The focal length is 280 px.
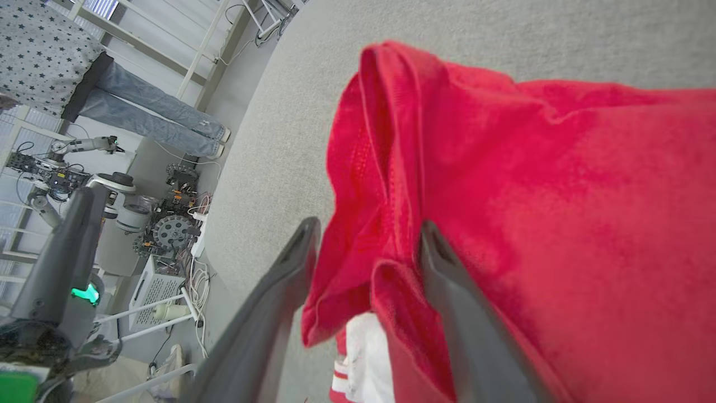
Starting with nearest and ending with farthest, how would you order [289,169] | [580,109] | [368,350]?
1. [580,109]
2. [368,350]
3. [289,169]

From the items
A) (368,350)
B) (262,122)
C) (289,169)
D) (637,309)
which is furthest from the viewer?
(262,122)

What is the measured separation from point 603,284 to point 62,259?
0.934 feet

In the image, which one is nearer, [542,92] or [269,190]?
[542,92]

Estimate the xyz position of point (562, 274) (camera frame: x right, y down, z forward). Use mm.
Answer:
(77, 27, 100)

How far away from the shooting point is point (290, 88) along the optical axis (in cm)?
34.5

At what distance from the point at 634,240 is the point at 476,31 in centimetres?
13.8

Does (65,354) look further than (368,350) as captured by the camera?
Yes

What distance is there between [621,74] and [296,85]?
307 millimetres

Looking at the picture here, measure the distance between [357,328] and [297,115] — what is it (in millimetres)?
233

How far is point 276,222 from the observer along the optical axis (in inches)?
10.88

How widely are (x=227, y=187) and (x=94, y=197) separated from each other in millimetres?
219

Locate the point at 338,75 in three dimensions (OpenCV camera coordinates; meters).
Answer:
(-0.017, -0.122, 0.265)

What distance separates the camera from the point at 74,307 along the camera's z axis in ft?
0.58

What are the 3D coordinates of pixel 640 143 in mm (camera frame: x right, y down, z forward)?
(102, -21, 94)

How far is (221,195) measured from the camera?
41.7 cm

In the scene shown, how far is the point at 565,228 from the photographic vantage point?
3.98 inches

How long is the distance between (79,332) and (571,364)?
28.0 cm

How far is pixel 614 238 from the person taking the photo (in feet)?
0.30

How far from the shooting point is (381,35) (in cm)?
23.2

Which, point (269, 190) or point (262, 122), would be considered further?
point (262, 122)

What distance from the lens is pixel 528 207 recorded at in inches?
4.29

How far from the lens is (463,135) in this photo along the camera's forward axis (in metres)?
0.12
